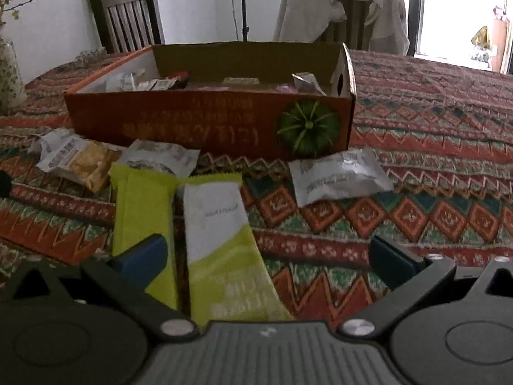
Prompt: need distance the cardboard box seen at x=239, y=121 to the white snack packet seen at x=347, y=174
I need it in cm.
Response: That's roughly 11.0 cm.

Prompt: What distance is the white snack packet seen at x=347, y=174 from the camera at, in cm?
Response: 25.0 cm or so.

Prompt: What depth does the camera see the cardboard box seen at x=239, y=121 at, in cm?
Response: It's about 28.5 cm away.

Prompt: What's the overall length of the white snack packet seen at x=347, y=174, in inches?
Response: I'd say 3.1 in.

